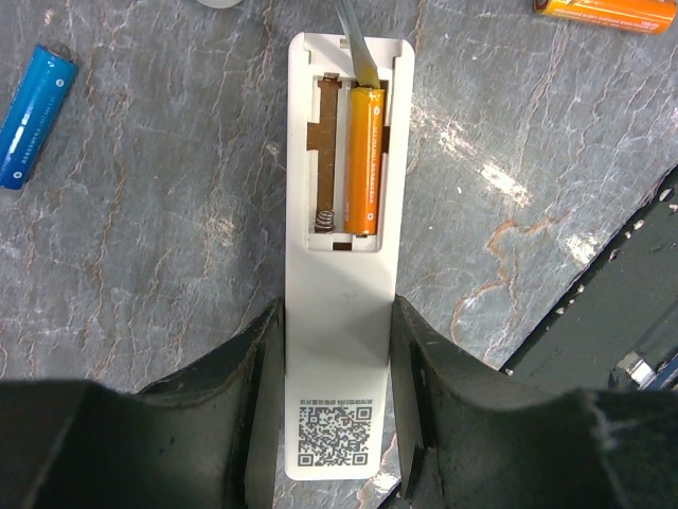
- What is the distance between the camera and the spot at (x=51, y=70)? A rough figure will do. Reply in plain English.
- The spot at (x=51, y=70) lies at roughly 12 centimetres from the camera.
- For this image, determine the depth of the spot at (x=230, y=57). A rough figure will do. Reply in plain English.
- From the lens, the spot at (x=230, y=57) is about 13 centimetres away.
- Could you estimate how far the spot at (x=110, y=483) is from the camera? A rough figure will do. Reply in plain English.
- The distance from the camera to the spot at (x=110, y=483) is 4 centimetres.
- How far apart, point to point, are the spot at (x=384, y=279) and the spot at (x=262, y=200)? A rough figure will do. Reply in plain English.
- Measured in 3D, the distance from the spot at (x=384, y=279) to the spot at (x=262, y=200) is 5 centimetres.
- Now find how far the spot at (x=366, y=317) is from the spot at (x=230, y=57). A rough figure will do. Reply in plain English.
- The actual distance between the spot at (x=230, y=57) and the spot at (x=366, y=317) is close to 9 centimetres.
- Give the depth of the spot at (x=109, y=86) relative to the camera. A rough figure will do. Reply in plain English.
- The depth of the spot at (x=109, y=86) is 13 centimetres.
